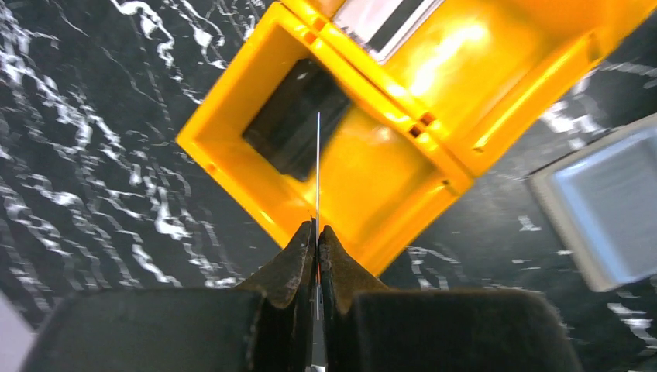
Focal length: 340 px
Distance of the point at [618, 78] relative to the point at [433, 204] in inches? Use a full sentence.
The real-world distance between the point at [433, 204] and the point at [618, 78] is approximately 6.3 in.
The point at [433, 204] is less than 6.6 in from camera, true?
no
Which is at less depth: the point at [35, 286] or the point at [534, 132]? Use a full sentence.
Comparing the point at [35, 286] with the point at [534, 132], the nearer to the camera is the point at [534, 132].
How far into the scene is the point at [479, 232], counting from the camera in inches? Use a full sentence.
Relative to the camera, the point at [479, 232] sits at a depth of 10.8 in.
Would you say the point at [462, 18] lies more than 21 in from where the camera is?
no
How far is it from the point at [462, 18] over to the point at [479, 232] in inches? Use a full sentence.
The distance from the point at [462, 18] to the point at [479, 232] is 6.6 in.
